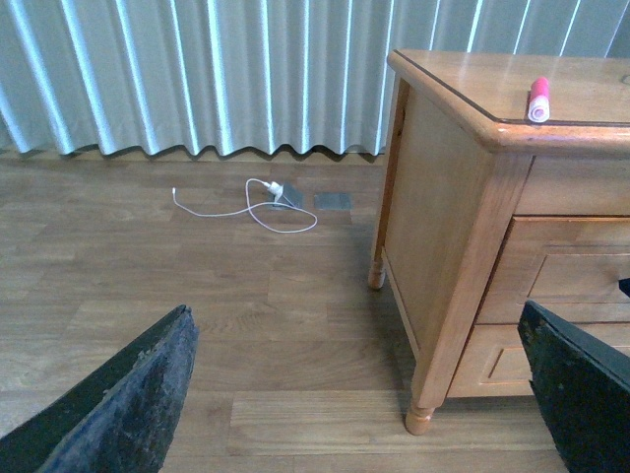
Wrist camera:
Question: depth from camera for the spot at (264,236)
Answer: 110.0 cm, roughly.

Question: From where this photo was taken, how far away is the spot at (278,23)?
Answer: Looks like 128.4 cm.

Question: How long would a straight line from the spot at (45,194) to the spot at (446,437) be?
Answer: It's about 132.0 cm.

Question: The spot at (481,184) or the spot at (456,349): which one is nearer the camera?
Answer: The closer one is the spot at (481,184).

